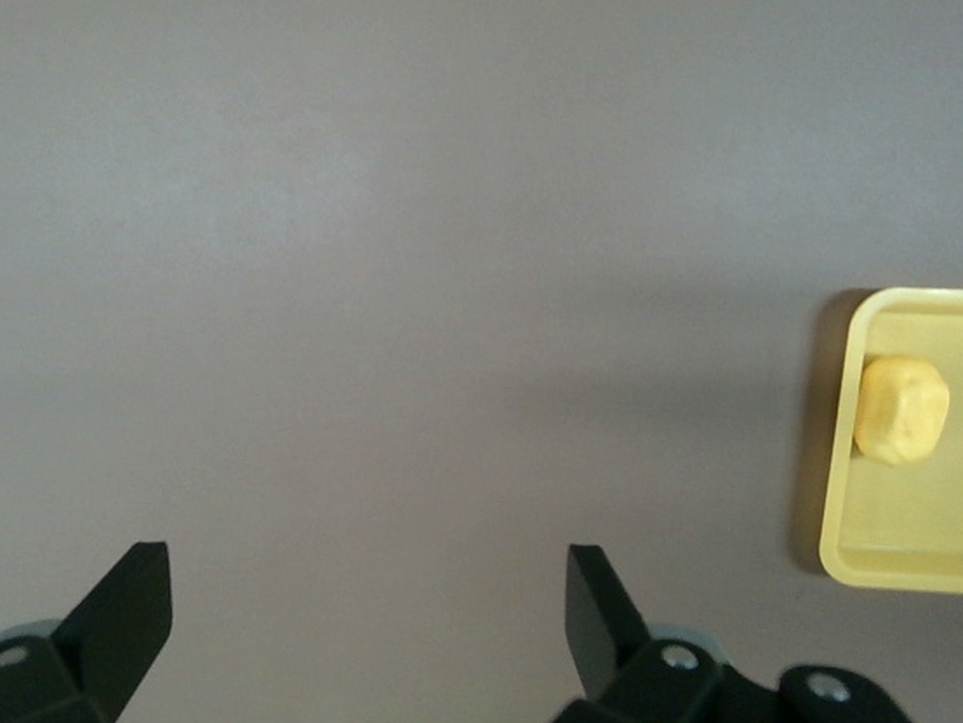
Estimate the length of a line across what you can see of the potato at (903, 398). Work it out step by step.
True size ≈ 8.9 cm
Endpoints: (894, 465), (910, 357)
Size in the image = √((910 − 894)² + (465 − 357)²) = 109 px
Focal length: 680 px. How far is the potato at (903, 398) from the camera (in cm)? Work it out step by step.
Distance from the camera = focal length × true size ÷ size in the image = 680 × 8.9 ÷ 109 = 55.5 cm
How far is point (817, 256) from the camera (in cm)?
56.2
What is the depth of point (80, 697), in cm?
9.0
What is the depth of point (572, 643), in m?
0.143
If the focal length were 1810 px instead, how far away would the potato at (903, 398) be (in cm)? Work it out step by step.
Distance from the camera = focal length × true size ÷ size in the image = 1810 × 8.9 ÷ 109 = 147.8 cm
